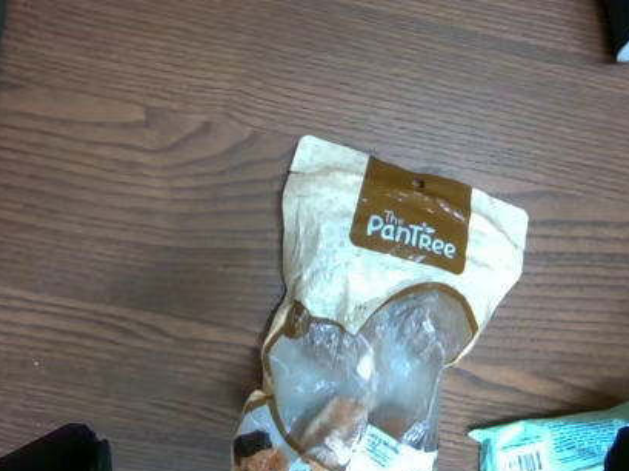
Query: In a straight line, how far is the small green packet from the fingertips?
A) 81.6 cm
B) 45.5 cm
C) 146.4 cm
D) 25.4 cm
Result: D)
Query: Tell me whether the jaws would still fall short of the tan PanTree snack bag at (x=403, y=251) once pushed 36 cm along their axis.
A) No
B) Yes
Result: A)
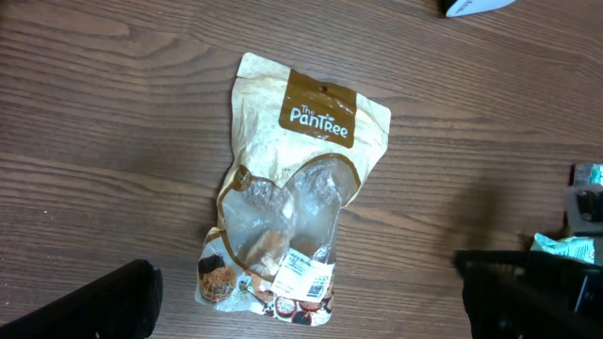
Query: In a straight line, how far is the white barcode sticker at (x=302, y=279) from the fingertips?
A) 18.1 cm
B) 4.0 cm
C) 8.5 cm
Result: A)
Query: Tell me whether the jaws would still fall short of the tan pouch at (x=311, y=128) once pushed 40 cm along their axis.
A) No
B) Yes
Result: A)
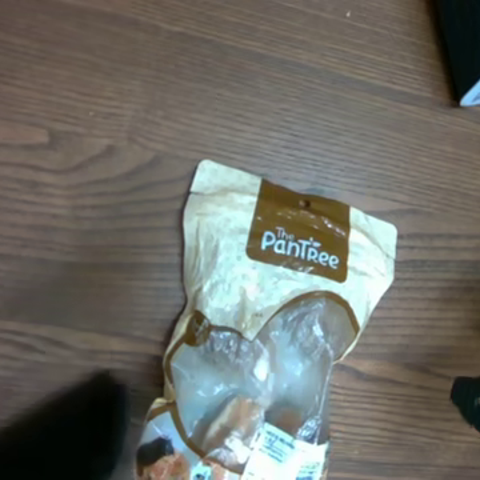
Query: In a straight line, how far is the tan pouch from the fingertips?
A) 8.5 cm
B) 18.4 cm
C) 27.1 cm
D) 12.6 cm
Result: B)
